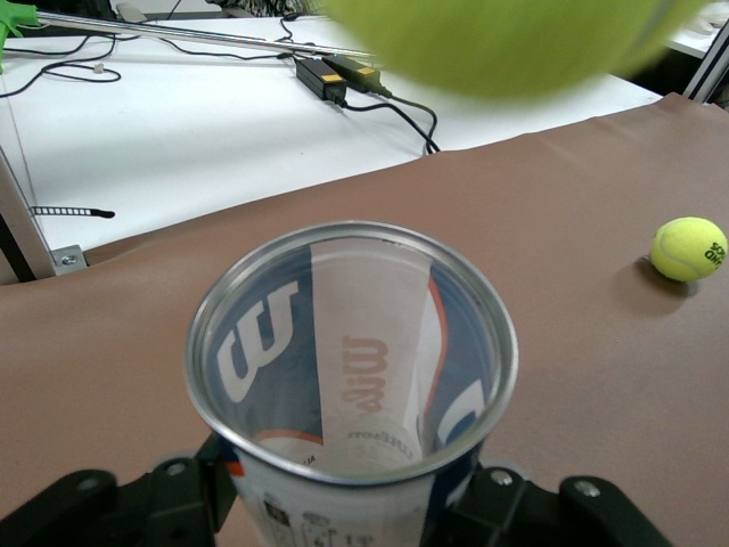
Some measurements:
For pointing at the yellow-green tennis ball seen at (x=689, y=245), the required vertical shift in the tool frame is up.
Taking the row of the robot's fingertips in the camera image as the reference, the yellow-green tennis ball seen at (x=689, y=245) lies above it.
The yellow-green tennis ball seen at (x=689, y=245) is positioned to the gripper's right.
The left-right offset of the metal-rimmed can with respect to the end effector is 0.004 meters to the right.
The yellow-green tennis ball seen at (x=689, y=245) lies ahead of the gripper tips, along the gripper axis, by 0.279 meters.
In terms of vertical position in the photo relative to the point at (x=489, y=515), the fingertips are further up.
